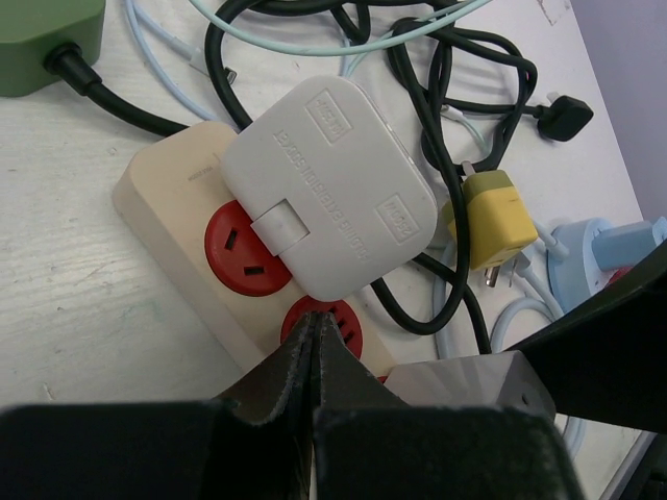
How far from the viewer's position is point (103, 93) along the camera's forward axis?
0.465 ft

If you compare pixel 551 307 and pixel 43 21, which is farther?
pixel 551 307

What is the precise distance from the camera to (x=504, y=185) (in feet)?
0.728

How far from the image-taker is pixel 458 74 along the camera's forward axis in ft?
0.996

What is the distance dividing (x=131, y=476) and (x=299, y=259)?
4.31 inches

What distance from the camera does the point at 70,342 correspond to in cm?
13.3

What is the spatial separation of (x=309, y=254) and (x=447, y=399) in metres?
0.066

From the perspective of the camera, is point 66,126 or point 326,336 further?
point 66,126

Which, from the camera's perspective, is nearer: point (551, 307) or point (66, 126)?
point (66, 126)

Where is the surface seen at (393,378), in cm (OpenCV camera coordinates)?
(2.1, 5.1, 16.4)

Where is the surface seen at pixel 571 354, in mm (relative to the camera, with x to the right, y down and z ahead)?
(71, 31, 124)

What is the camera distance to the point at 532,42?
39.8cm

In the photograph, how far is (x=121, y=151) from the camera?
0.508 feet

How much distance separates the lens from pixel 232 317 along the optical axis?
0.463 feet

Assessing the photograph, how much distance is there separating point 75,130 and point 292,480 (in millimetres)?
147

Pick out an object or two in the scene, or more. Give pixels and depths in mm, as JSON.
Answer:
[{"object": "large white adapter", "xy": [328, 198], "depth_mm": 130}, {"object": "strip", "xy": [167, 198], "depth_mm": 135}, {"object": "yellow plug", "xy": [490, 214], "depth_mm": 214}]

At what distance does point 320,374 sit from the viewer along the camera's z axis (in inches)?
3.57

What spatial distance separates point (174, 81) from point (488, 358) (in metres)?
0.167
